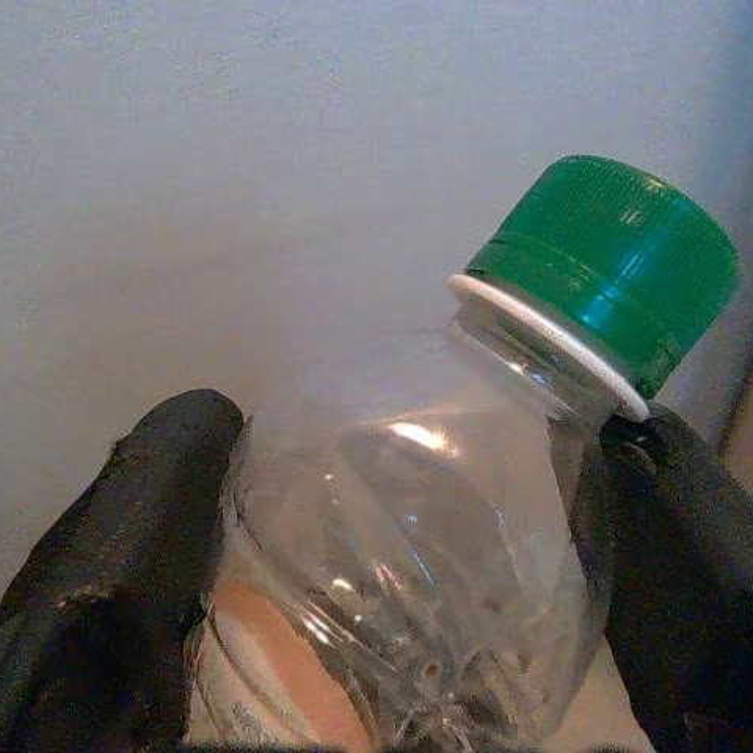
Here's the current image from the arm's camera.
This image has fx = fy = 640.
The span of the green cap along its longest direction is 2.6cm.
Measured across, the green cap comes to 1.8cm.
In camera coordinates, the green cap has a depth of 6.9cm.
